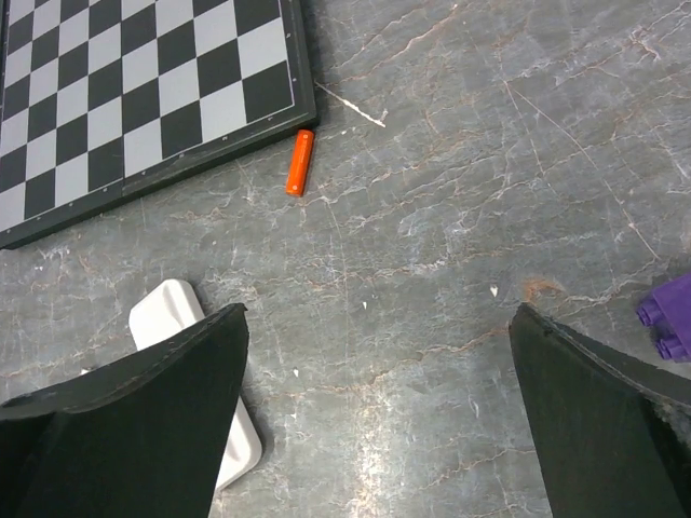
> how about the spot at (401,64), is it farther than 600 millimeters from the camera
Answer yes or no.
No.
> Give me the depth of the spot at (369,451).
246 millimeters.
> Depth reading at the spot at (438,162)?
265 millimeters.
